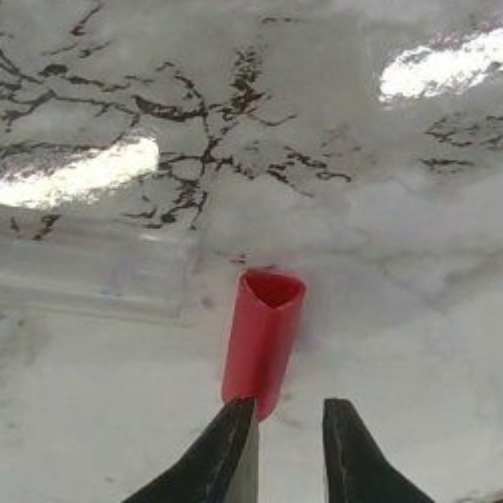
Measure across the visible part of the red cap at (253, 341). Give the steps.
Real size: about 1.2 cm
Edge pixels: (230, 336), (290, 350)
Size in the image = sqrt((290 - 230)^2 + (350 - 336)^2) = 62 px
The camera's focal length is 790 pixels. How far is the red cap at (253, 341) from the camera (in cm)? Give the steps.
Depth = focal length * real size / size in the image = 790 * 1.2 / 62 = 15.3 cm
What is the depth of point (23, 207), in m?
0.142
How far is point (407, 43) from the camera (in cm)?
12.9
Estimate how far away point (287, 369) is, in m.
0.168
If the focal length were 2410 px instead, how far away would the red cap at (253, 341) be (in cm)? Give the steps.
Depth = focal length * real size / size in the image = 2410 * 1.2 / 62 = 46.6 cm
